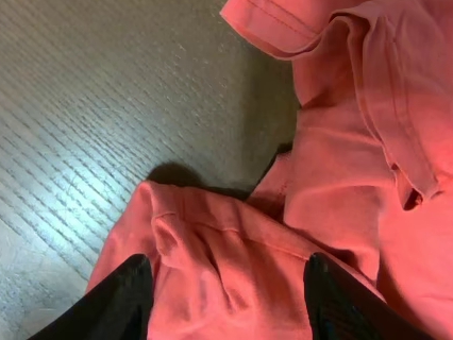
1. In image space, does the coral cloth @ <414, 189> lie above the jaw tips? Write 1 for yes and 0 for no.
1
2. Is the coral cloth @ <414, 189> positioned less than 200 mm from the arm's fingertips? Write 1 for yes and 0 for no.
1
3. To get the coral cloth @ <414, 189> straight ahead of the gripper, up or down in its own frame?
down
